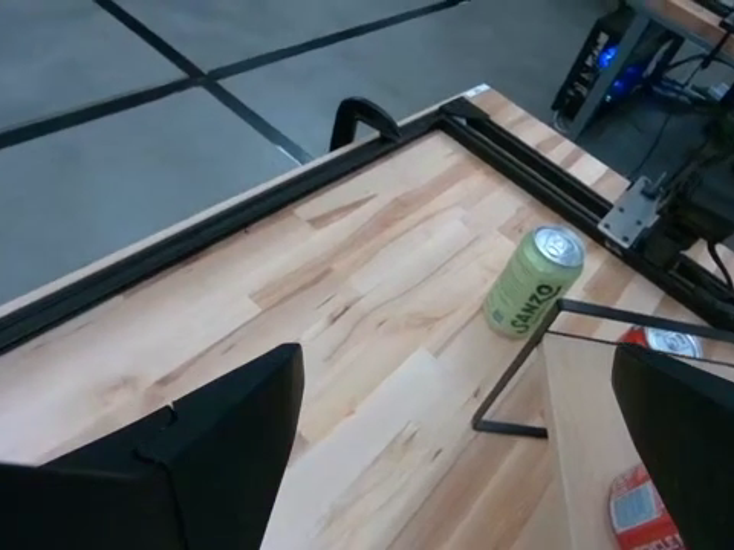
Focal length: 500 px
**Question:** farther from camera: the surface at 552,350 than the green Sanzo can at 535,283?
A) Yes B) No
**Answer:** B)

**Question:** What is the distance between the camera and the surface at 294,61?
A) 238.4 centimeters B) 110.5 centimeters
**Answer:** A)

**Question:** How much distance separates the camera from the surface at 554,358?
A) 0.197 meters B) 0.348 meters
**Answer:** B)

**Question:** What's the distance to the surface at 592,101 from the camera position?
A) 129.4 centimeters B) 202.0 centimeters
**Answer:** B)

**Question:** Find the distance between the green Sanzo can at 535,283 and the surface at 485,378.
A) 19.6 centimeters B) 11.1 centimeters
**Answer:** B)

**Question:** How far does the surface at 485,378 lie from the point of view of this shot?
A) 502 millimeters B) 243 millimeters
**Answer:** A)

